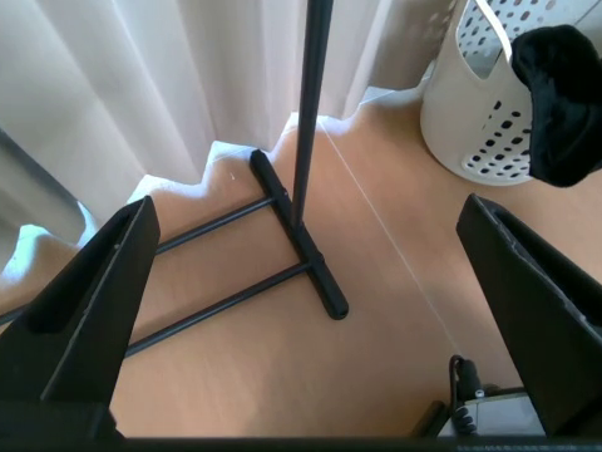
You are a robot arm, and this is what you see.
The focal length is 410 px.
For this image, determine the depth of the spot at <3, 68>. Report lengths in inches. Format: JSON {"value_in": 18.5}
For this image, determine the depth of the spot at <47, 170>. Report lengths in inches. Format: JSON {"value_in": 24.0}
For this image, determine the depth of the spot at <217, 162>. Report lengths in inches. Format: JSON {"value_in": 37.5}
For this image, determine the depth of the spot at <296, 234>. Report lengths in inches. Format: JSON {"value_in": 34.2}
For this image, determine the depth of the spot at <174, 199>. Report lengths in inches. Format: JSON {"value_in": 36.1}
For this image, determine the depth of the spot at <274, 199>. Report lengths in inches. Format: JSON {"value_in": 35.4}
